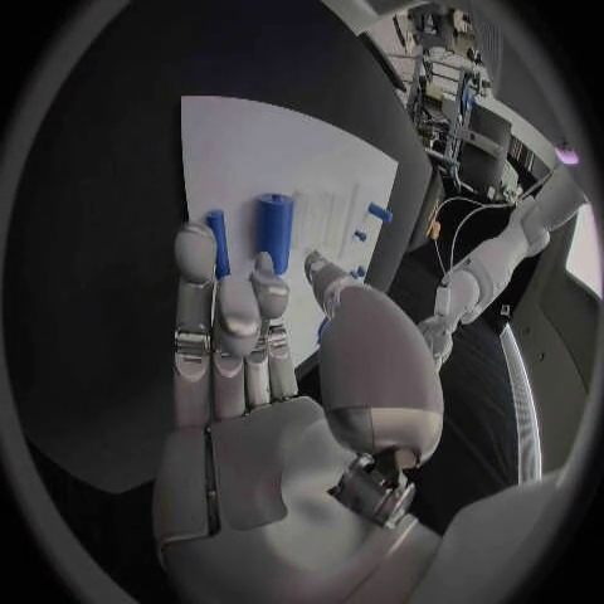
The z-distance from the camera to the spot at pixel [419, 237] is 1244 mm.
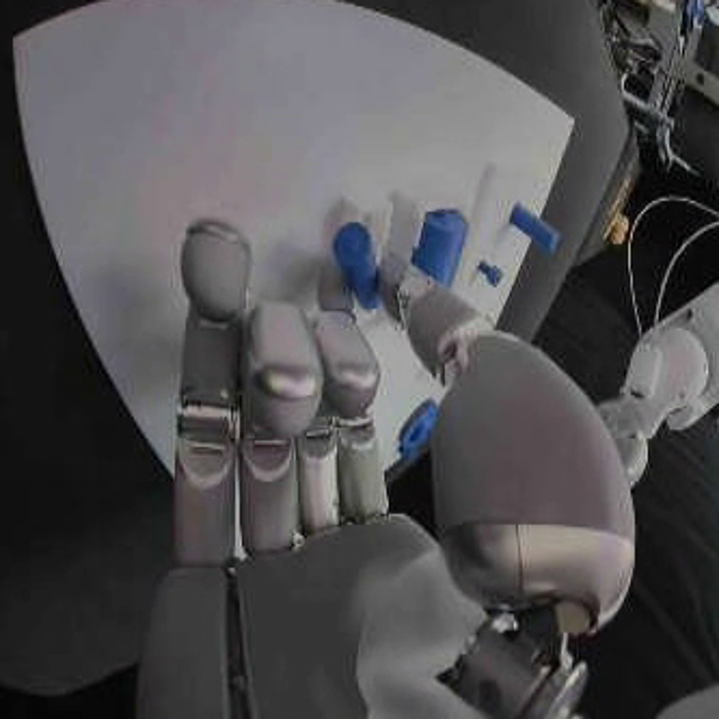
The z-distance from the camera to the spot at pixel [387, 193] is 135 mm.
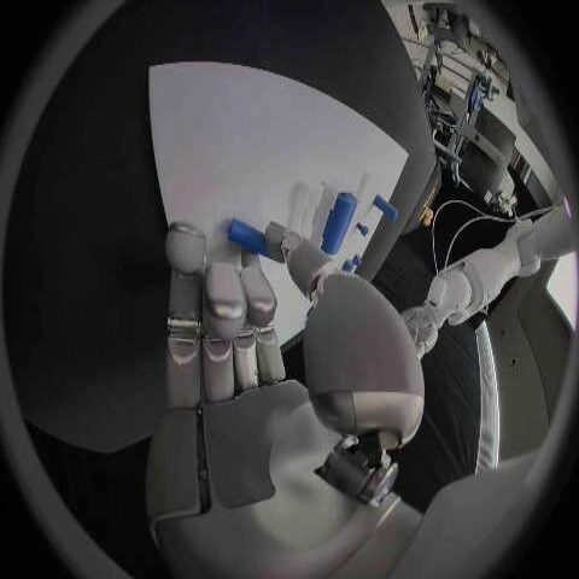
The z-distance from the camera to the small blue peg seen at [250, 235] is 121 mm.
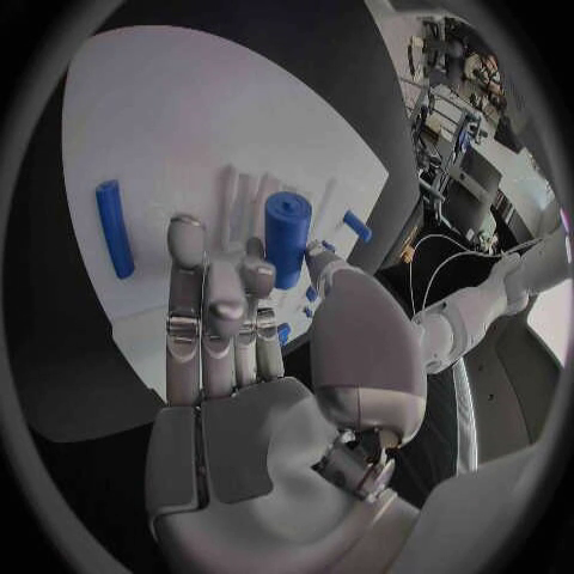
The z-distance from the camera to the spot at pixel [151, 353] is 141 mm.
